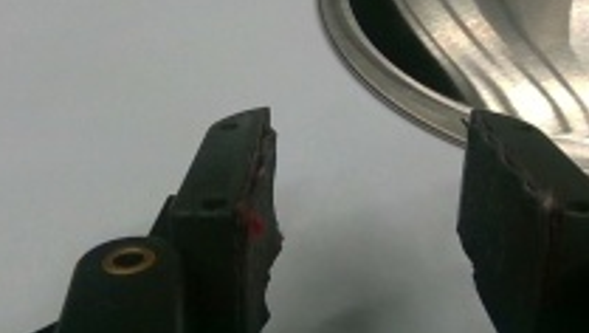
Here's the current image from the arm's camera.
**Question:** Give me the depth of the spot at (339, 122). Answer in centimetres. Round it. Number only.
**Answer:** 15

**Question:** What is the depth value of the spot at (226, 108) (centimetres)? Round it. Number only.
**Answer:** 16

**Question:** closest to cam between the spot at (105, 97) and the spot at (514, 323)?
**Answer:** spot at (514, 323)

